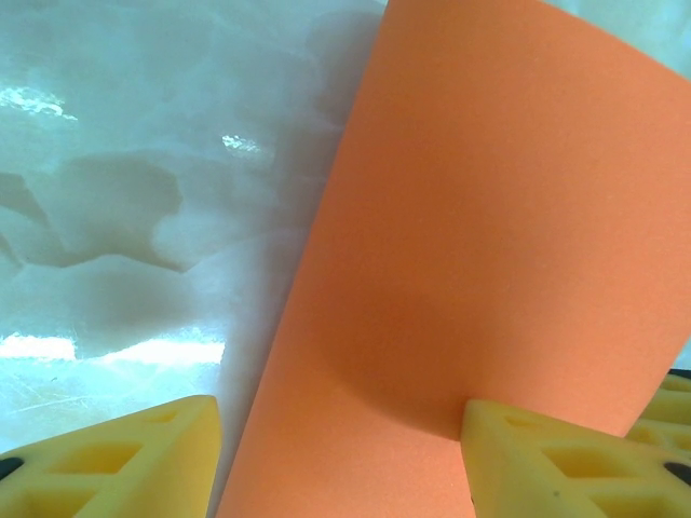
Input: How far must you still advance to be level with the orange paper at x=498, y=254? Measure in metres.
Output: Around 0.010 meters forward.
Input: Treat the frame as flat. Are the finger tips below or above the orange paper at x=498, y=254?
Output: The finger tips appear below the orange paper at x=498, y=254 in the frame.
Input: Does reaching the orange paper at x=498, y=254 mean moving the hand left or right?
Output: My answer: right.
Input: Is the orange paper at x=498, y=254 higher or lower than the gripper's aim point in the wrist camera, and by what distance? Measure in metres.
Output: About 0.035 meters up.
